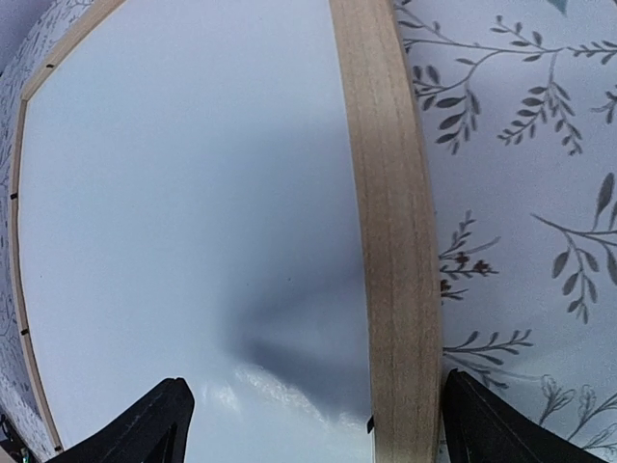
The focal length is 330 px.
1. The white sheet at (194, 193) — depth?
Around 14 centimetres
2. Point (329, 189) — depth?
Around 11 centimetres
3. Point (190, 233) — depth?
Around 14 centimetres
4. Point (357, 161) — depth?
Around 10 centimetres
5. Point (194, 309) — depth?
Around 14 centimetres
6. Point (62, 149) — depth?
Around 20 centimetres
